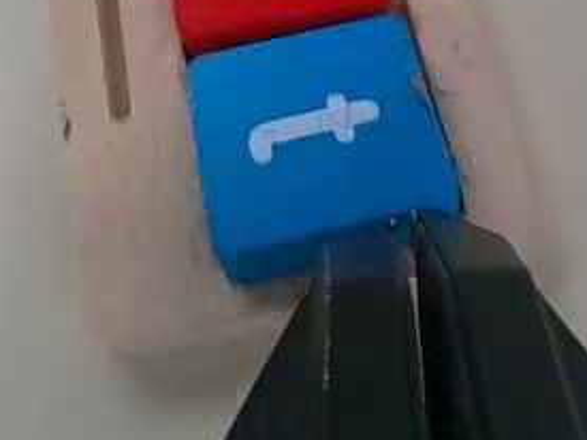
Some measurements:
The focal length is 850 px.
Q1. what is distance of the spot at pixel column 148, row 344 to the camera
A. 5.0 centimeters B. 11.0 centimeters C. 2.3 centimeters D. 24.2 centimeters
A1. B

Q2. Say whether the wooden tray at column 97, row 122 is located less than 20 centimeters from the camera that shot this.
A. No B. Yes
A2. B

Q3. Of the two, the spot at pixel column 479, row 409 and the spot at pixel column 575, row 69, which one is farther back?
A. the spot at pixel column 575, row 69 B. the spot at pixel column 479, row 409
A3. A

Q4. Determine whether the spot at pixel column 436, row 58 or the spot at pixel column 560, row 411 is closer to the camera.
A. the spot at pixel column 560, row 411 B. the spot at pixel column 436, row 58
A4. A

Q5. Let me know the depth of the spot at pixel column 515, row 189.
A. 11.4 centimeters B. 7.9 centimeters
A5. A

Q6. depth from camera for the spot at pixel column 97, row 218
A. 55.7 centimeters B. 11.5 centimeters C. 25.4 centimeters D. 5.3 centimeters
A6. B

